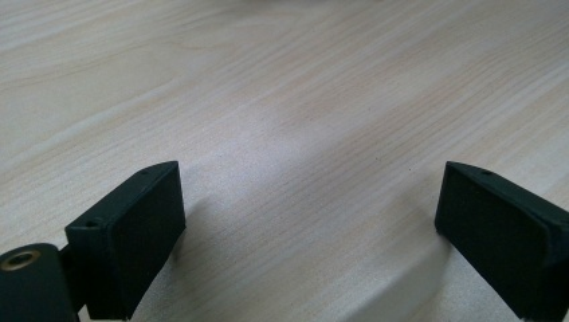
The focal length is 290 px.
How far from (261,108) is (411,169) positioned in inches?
3.43

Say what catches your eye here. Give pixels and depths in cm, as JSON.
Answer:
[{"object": "table", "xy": [302, 101], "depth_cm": 16.8}]

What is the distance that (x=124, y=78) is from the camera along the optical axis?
0.173 metres

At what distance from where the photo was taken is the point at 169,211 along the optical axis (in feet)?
0.306

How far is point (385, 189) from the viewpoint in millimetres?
144

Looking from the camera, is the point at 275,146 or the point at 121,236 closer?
the point at 121,236

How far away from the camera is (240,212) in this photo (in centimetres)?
13.7

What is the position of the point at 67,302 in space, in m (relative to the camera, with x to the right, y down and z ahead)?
(-0.038, 0.025, 0.051)

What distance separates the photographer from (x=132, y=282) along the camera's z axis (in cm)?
7.4

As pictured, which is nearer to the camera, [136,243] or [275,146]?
[136,243]

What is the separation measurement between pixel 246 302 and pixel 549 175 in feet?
0.537

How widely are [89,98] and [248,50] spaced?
98mm

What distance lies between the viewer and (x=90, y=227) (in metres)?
0.065

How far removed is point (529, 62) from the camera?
0.610ft

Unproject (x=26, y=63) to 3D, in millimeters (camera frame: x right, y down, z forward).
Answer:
(-158, -60, 178)

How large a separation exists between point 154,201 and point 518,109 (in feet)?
0.651

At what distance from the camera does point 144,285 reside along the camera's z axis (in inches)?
3.13

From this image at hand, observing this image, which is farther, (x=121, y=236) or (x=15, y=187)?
(x=15, y=187)
